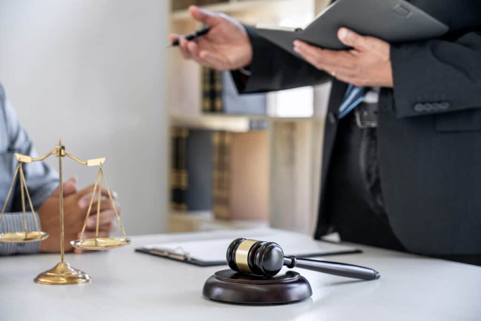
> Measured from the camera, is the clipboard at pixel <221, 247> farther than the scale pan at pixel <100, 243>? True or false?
true
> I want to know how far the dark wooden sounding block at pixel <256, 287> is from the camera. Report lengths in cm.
About 110.3 cm.
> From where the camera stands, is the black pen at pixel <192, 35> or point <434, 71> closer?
Point <434, 71> is closest.
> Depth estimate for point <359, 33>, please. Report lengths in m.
Maybe 1.489 m.
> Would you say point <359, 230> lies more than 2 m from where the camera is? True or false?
false
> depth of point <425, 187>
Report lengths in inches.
Maybe 58.3 in.
